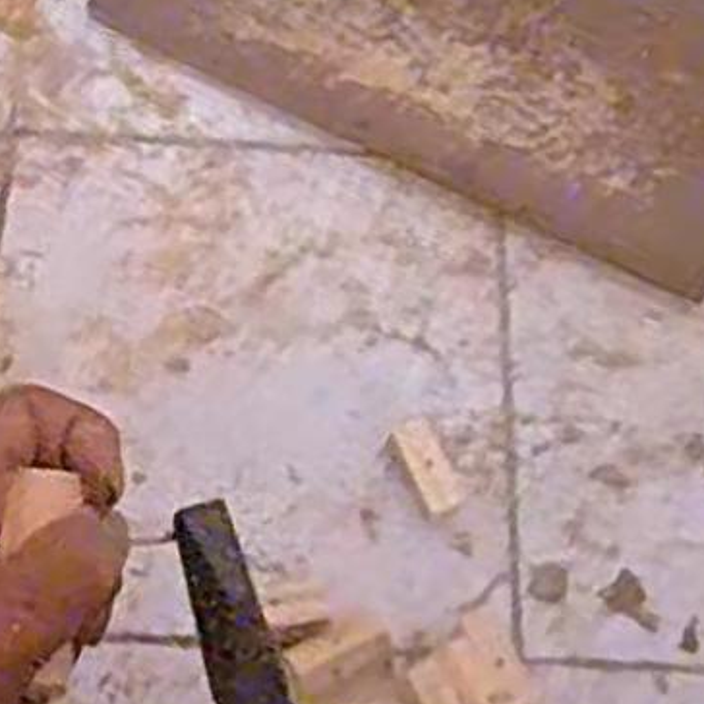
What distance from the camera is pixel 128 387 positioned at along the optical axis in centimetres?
75.7

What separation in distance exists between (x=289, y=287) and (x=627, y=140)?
224 mm

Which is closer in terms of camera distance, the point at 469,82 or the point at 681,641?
the point at 681,641

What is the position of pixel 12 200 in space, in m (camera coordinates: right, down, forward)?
(-0.203, -0.090, 0.797)

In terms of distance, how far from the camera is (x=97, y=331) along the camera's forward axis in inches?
30.27

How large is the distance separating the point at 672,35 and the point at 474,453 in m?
0.293

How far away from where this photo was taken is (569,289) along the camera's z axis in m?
0.810

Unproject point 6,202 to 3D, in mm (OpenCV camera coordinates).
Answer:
(-206, -89, 796)

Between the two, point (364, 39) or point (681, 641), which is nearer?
point (681, 641)

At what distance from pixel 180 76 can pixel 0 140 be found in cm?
11.8

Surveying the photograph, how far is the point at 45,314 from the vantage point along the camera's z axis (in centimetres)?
76.7

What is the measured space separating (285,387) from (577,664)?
8.37 inches

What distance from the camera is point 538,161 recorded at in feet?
2.717

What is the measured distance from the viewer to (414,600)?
0.730 meters

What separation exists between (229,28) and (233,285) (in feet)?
0.557

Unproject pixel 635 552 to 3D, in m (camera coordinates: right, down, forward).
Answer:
(0.151, 0.106, 0.759)

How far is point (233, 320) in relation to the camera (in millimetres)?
787

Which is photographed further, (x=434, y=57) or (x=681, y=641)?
(x=434, y=57)

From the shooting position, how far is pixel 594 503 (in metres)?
0.765

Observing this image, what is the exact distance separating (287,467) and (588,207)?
0.240m

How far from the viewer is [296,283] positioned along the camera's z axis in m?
0.800
